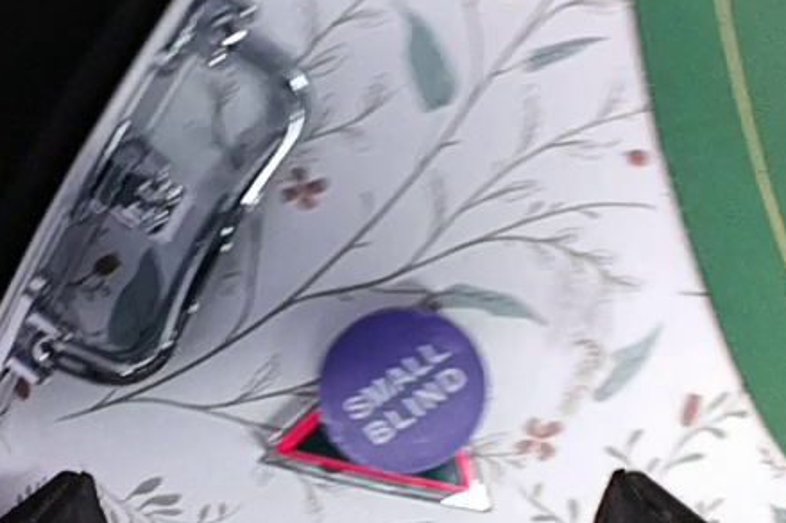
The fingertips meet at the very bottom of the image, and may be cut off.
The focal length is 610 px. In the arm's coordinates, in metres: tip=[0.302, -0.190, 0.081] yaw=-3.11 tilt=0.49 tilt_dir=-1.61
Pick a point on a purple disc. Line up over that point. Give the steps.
Purple disc: at (403, 375)
Spot straight below the gripper: (343, 411)
Gap right in the image ≈ 0.015 m
Gap up in the image ≈ 0.010 m
Image right, in the arm's axes = (cos(yaw), sin(yaw)) = (cos(-3.11), sin(-3.11)) = (-1.000, -0.032)
Image up, in the arm's axes = (-sin(yaw), cos(yaw)) = (0.032, -1.000)
Move = gap right * image right + gap up * image up = 0.015 * (-1.000, -0.032) + 0.010 * (0.032, -1.000) = (-0.015, -0.010) m
Target = tip + move = (0.302, -0.190) + (-0.015, -0.010) = (0.287, -0.200) m
Distance to move = sqrt((-0.015)^2 + (-0.010)^2) = 0.018 m
Already lined up (within 0.02 m)? 0.018 < 0.02, so yes
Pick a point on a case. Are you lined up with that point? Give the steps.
Case: at (86, 88)
Spot straight below the gripper: (343, 411)
Gap right in the image ≈ -0.061 m
Gap up in the image ≈ 0.082 m
Image right, in the arm's axes = (cos(yaw), sin(yaw)) = (cos(-3.11), sin(-3.11)) = (-1.000, -0.032)
Image up, in the arm's axes = (-sin(yaw), cos(yaw)) = (0.032, -1.000)
Move = gap right * image right + gap up * image up = -0.061 * (-1.000, -0.032) + 0.082 * (0.032, -1.000) = (0.064, -0.080) m
Target = tip + move = (0.302, -0.190) + (0.064, -0.080) = (0.366, -0.270) m
Distance to move = sqrt(0.064^2 + (-0.080)^2) = 0.102 m
Lined up (within 0.02 m)? 0.102 >= 0.02, so no
